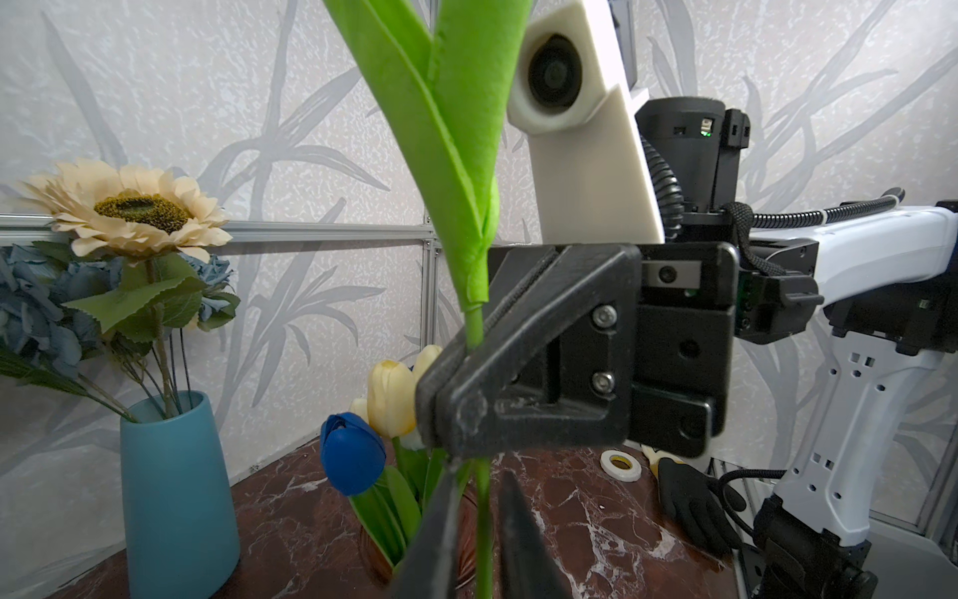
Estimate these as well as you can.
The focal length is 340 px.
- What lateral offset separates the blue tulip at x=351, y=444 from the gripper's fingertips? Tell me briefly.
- My estimate is 2.6 in left.
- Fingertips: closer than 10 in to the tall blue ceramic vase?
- No.
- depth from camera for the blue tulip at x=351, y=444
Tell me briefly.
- 7.0 in from the camera.
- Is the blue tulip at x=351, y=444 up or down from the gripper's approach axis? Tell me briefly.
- The gripper should go down.
